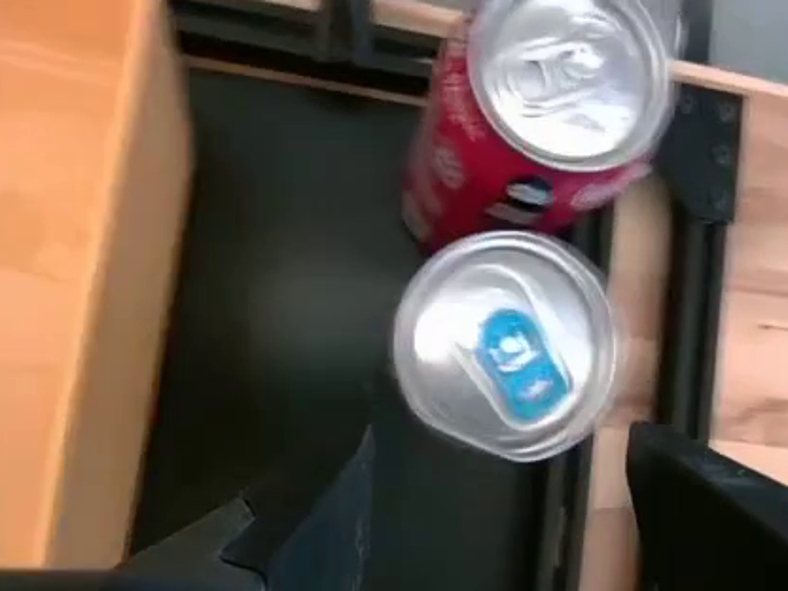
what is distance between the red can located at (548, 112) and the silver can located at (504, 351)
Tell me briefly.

About 0.064 metres apart.

